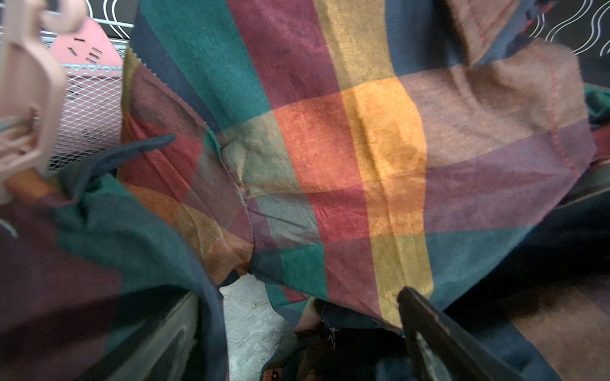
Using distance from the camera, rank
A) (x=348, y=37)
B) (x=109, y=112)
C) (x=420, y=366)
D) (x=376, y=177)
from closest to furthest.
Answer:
(x=420, y=366) < (x=348, y=37) < (x=376, y=177) < (x=109, y=112)

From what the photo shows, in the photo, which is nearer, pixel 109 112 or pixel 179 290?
pixel 179 290

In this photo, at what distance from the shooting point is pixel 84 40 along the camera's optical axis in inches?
8.61

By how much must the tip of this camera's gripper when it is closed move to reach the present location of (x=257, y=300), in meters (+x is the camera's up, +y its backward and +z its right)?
(-0.194, -0.366, -0.095)

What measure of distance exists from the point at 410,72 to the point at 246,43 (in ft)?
0.27

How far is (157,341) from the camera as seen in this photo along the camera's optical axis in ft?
0.23

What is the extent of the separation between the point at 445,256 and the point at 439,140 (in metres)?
0.08

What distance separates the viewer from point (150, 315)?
0.09 metres

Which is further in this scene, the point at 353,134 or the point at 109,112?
the point at 109,112

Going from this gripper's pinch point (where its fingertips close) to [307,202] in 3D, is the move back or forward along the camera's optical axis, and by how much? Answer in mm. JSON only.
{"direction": "forward", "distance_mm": 43}

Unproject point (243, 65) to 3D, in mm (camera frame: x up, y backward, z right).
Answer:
(52, -102, -28)

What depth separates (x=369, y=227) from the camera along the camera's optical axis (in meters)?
0.14

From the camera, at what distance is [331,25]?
0.324 ft

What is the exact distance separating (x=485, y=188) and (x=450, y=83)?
6.7cm

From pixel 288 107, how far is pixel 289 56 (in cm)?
2.2

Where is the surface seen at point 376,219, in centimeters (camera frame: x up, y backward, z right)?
(-2.4, -14.2, 5.1)

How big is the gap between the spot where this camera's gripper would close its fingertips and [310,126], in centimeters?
8.2

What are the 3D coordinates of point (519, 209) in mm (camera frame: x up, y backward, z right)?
(-18, -135, 138)

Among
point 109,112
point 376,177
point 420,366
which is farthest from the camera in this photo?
point 109,112

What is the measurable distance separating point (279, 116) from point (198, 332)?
0.339 ft

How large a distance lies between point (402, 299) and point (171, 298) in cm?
10.2

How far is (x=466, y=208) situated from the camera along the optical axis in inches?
5.40

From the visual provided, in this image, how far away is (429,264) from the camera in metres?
0.15

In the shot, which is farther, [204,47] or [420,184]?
[420,184]

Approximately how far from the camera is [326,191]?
0.440 ft

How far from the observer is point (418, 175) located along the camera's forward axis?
0.13 m

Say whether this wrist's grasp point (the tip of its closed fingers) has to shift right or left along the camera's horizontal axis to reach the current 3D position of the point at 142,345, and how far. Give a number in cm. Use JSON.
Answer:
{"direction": "left", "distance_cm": 4.8}
